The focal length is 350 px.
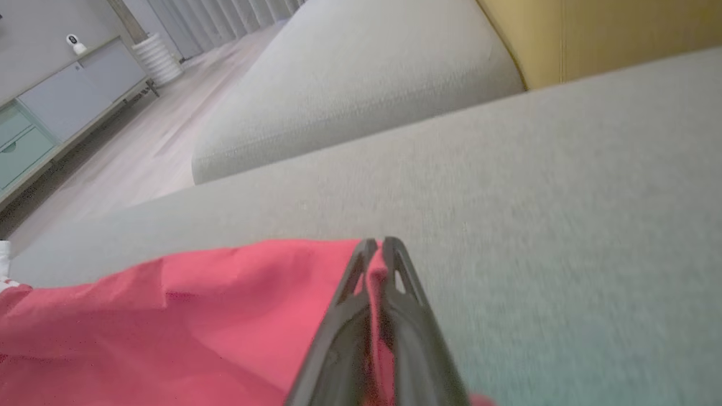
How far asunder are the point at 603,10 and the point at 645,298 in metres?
0.342

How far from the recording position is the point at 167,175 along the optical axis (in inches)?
61.93

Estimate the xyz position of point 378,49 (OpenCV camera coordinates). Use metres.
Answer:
(0.029, -0.244, 0.575)

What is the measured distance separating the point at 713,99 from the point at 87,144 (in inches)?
131.89

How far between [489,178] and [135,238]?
346 mm

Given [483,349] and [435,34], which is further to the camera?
[435,34]

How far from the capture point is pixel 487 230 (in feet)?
0.643

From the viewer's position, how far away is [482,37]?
0.536 meters

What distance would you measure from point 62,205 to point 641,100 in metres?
2.363

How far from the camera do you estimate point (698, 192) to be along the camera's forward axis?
0.168 metres

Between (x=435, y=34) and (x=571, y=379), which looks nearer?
(x=571, y=379)

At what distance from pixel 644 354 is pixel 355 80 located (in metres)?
0.493

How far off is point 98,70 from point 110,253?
9.231 ft

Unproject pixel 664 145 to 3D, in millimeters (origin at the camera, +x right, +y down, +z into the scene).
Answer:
(180, -34, 199)

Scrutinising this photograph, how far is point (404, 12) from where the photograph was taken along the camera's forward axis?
0.696m

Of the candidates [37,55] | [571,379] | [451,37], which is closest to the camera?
[571,379]

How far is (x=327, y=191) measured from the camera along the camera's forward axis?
0.954 ft

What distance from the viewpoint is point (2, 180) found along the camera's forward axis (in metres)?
1.821

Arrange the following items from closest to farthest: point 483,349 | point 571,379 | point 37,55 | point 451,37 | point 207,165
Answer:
point 571,379 < point 483,349 < point 451,37 < point 207,165 < point 37,55

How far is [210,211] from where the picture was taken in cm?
34.7

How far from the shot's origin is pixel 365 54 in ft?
1.900

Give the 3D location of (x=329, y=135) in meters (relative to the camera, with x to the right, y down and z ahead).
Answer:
(-0.047, -0.100, 0.532)
